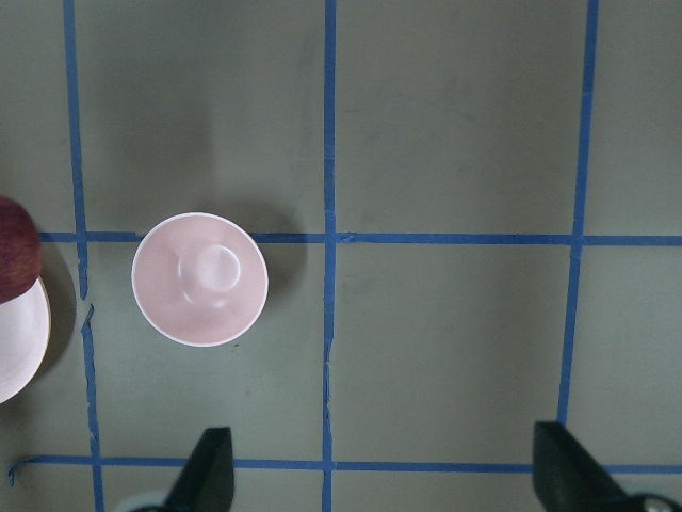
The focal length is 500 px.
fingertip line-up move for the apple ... 23.6 cm to the left, 4.9 cm up.
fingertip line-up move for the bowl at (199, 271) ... 15.6 cm to the left, 1.0 cm up.
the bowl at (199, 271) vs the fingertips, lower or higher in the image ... Higher.
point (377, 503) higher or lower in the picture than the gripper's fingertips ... Lower.
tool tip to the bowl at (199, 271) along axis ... 32.9 cm.
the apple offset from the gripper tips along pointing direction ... 18.3 cm.
